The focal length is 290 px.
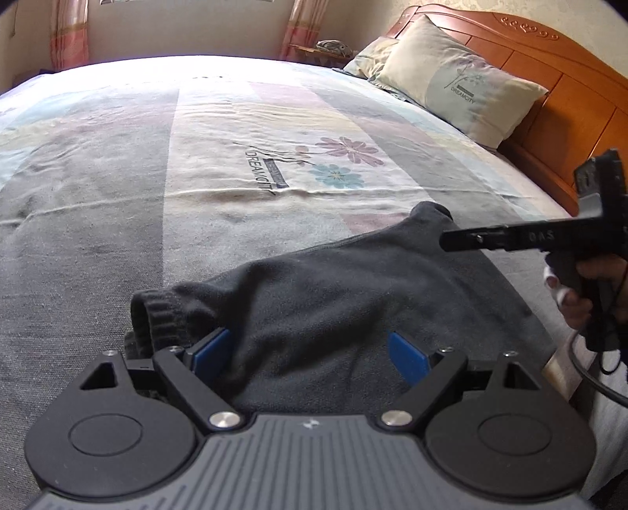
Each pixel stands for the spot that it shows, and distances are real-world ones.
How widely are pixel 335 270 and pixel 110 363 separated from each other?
153 mm

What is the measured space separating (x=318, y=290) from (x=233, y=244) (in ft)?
0.28

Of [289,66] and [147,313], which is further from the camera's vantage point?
[289,66]

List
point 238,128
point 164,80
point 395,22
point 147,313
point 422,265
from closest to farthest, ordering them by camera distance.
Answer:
point 147,313 → point 422,265 → point 238,128 → point 164,80 → point 395,22

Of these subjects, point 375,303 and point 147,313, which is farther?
point 375,303

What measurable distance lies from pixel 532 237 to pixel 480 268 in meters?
0.08

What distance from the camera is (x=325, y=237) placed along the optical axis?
0.858 feet

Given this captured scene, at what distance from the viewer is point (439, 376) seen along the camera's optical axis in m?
0.08

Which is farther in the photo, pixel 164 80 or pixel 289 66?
pixel 289 66

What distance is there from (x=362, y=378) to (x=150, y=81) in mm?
800

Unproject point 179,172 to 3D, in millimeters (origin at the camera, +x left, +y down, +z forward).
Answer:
(140, -97, 278)

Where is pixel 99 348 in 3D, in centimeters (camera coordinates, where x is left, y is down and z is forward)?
(12.8, 5.1, 13.7)

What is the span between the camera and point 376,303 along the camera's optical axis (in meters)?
0.19

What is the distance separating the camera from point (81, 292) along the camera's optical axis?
0.16 m

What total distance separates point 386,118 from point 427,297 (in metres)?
0.61

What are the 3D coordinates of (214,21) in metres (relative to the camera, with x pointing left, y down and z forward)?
(0.761, -1.899, 1.600)

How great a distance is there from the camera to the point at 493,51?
0.84m

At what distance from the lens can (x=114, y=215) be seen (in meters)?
0.21

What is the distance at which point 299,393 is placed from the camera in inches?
5.30

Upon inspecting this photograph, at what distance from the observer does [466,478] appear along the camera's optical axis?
0.04 m

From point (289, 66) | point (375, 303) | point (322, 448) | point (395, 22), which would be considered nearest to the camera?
point (322, 448)

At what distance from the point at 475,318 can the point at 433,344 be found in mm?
62

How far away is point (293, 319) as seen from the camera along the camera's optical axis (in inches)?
6.38
